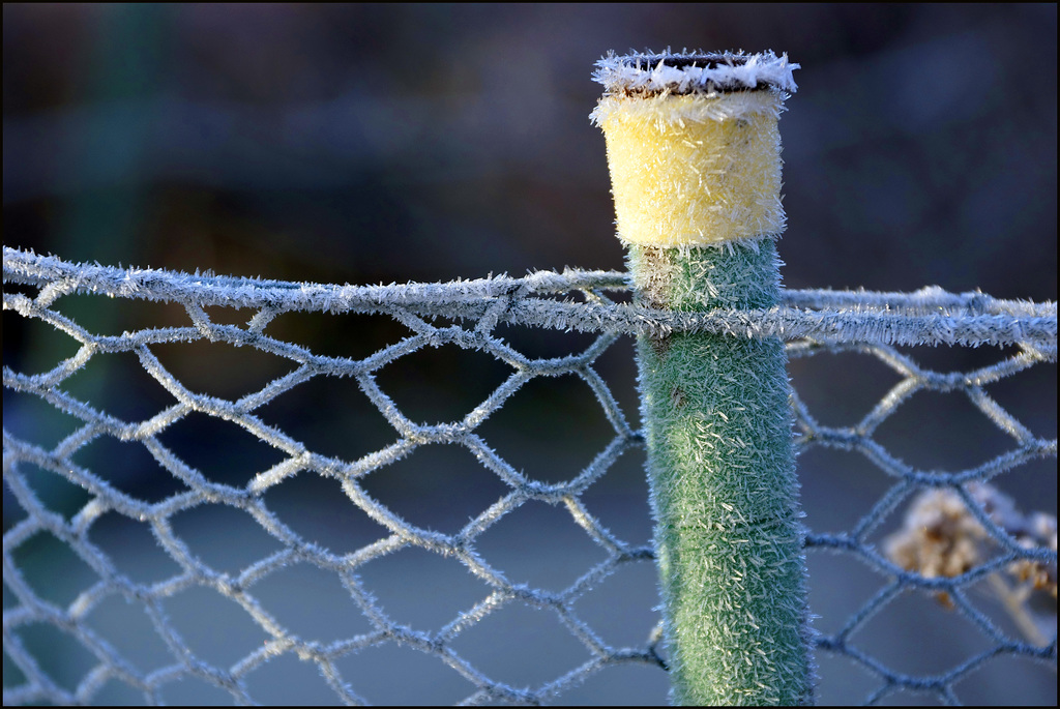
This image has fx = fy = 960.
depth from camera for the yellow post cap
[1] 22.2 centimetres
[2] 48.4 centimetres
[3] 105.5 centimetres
[1]
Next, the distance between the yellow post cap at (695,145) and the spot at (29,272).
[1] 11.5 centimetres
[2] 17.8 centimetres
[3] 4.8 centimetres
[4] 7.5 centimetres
[2]
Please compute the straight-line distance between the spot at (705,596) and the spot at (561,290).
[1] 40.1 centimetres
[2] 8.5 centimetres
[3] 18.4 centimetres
[2]
